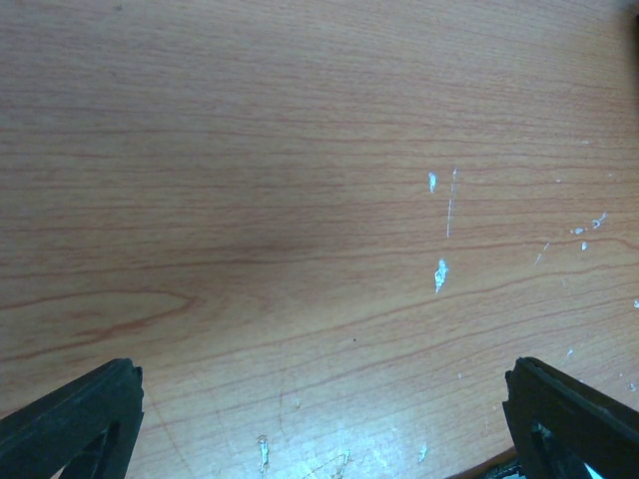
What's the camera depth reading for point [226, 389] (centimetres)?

12.1

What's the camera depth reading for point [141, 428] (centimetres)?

11.0

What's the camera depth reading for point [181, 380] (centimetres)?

11.6

